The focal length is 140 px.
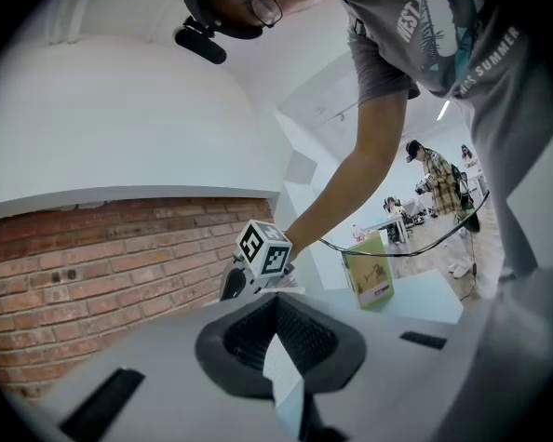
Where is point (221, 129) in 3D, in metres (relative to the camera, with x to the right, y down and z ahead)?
(-0.316, -0.525, 0.697)

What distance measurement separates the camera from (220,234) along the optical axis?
642 millimetres

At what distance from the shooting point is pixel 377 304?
0.391 m

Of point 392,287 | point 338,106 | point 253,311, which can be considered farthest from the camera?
point 338,106

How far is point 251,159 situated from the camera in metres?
0.807

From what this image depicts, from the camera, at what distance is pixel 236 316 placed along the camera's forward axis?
74 millimetres

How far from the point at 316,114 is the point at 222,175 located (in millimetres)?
2528

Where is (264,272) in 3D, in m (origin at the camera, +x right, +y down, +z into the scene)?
(-0.019, 0.083, 0.219)

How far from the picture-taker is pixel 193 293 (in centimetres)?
45.7

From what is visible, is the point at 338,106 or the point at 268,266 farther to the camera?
the point at 338,106

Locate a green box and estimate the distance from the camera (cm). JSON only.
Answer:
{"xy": [373, 274], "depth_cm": 41.2}

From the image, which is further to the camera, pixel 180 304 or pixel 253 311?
pixel 180 304

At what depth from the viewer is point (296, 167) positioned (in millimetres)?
919

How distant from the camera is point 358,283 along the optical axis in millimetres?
411

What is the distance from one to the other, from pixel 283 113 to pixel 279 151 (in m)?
0.498

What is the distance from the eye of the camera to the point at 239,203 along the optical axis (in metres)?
0.797

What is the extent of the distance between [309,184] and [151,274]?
1.186 meters

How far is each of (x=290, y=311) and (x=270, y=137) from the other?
103.7 centimetres
